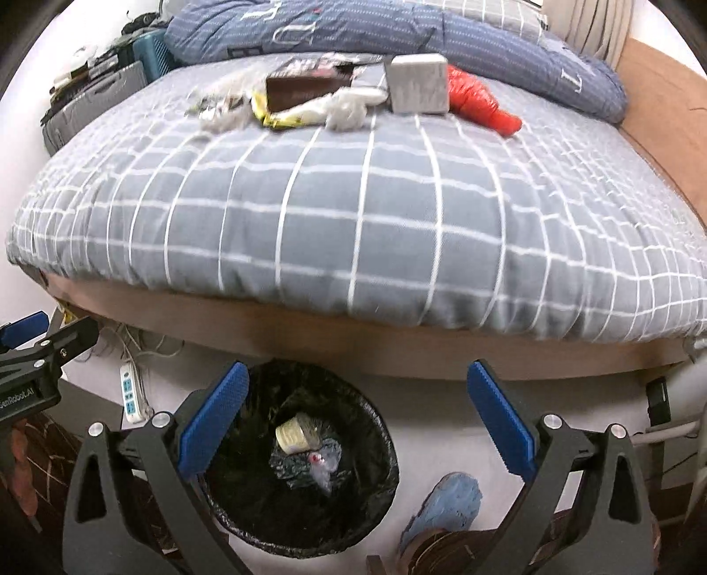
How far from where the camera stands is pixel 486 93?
0.244 m

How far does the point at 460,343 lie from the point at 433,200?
147 millimetres

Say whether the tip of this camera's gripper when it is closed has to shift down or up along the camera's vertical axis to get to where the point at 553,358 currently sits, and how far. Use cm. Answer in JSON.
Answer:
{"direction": "down", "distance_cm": 5.3}

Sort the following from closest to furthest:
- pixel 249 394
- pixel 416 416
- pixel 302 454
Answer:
pixel 249 394, pixel 302 454, pixel 416 416

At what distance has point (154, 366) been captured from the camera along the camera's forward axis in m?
0.577

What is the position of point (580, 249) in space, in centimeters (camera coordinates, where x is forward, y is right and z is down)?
(17.0, 18.3, -3.2)

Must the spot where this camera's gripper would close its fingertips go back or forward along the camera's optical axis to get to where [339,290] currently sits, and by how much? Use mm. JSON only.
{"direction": "forward", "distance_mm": 44}

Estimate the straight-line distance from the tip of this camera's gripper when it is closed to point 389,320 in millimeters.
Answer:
61

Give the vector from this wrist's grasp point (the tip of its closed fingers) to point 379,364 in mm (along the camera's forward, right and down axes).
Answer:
(202, 23, 58)

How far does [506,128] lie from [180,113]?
0.430 m

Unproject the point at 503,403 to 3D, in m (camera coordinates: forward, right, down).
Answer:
(0.075, 0.047, 0.038)

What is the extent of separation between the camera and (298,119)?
21.5cm

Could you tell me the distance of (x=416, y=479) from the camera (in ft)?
1.594

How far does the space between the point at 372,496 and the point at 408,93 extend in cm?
49.4

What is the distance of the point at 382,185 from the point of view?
0.547 ft

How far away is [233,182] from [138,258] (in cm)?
10.4

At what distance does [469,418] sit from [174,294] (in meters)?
0.639

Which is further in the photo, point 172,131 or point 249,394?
point 249,394

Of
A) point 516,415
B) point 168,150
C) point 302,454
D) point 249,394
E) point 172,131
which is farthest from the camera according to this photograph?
point 302,454

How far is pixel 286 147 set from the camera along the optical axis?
193mm

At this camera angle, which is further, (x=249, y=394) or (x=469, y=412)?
(x=469, y=412)

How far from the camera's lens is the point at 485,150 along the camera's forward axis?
218 mm

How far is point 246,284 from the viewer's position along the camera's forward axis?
0.178 metres

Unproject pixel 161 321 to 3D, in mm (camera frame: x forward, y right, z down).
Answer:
(319, -291, 49)

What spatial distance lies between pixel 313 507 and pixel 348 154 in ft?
1.763

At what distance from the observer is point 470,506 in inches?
15.88

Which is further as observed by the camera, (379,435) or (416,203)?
(379,435)
